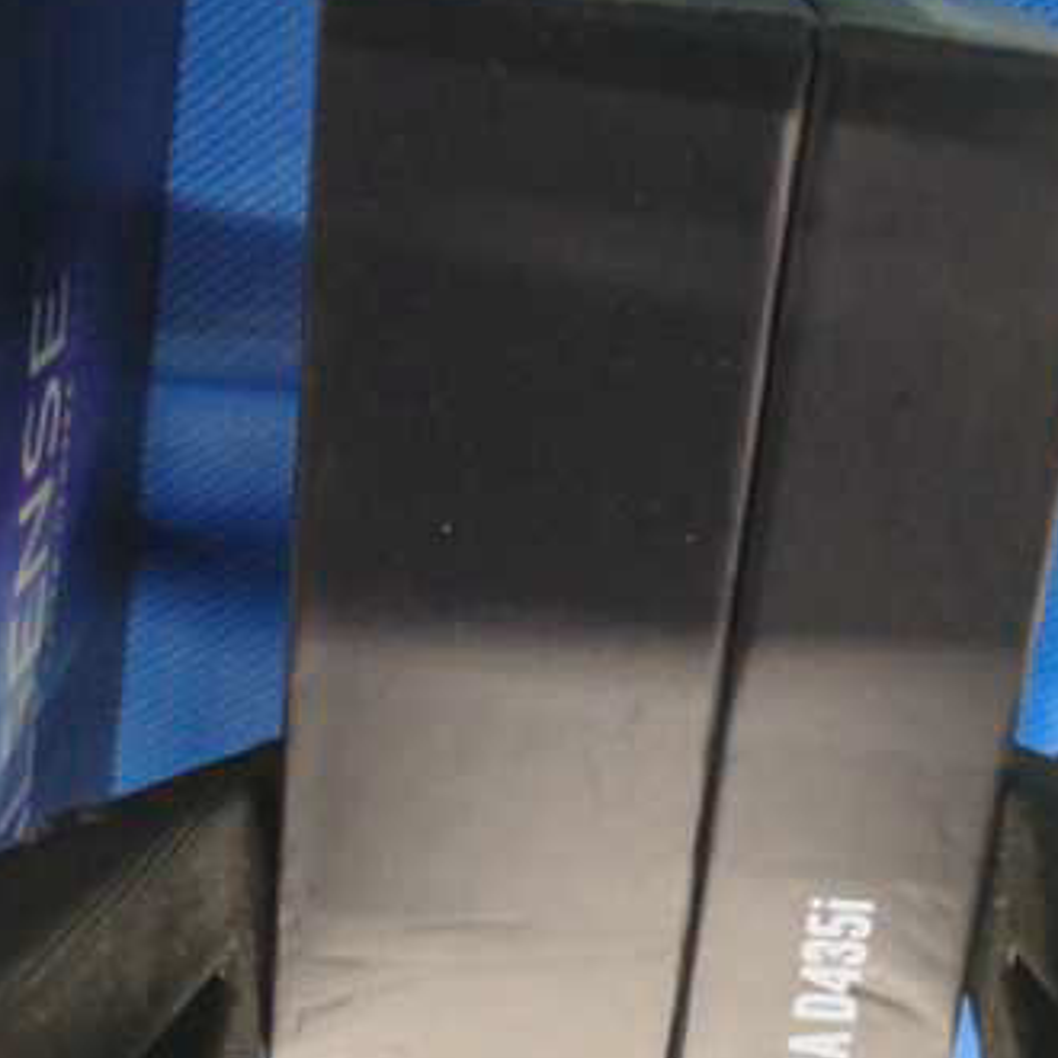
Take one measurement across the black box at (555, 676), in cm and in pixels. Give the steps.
Real span ≈ 2.8 cm
Edge pixels: (295, 661), (720, 687)
Span in pixels = sqrt((720 - 295)^2 + (687 - 661)^2) = 426 px
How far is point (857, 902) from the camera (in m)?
0.144
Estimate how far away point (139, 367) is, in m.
0.211
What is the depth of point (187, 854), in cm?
12.5
